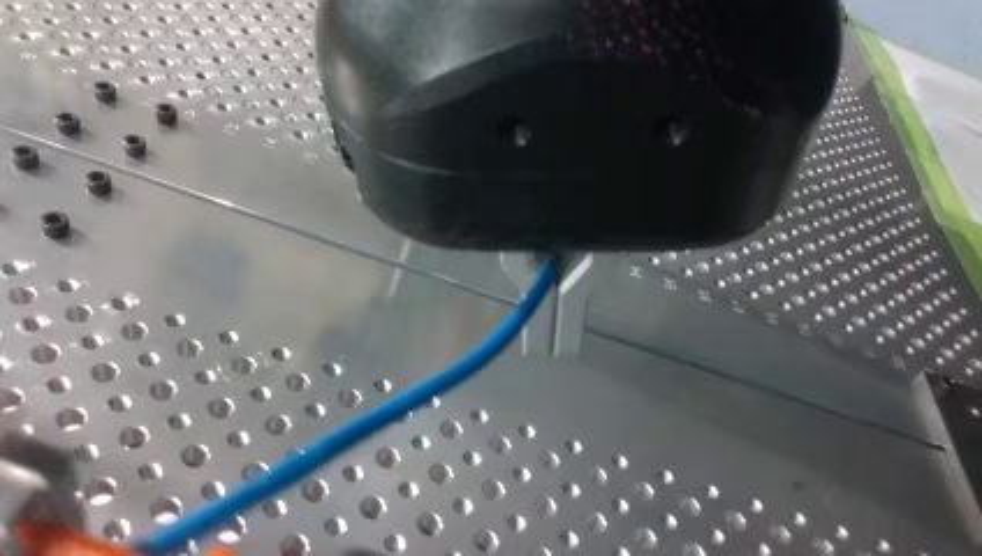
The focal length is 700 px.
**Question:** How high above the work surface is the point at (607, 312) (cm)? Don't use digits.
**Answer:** Zero centimetres.

